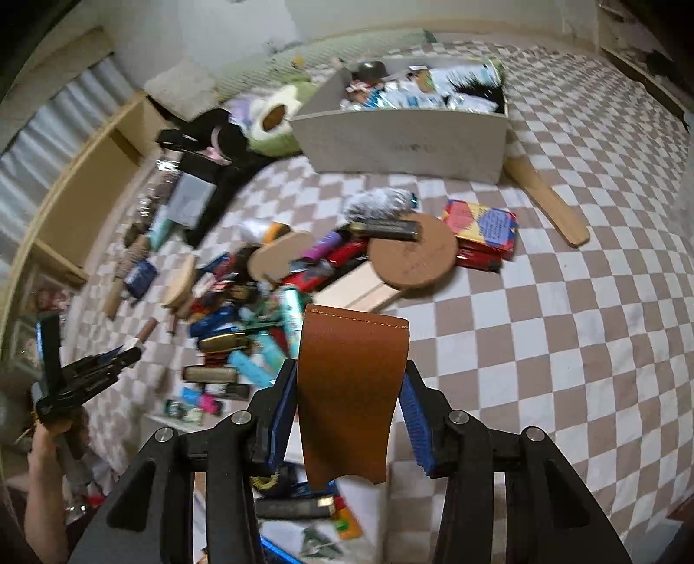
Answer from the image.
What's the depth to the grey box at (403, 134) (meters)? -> 0.29 m.
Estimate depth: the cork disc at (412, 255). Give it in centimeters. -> 27 cm.
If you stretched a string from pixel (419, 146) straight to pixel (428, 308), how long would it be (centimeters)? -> 22 cm.
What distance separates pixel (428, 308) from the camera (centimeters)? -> 26 cm.
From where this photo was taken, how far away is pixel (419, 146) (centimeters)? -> 31 cm.
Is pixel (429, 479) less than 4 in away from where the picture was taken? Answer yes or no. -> No.
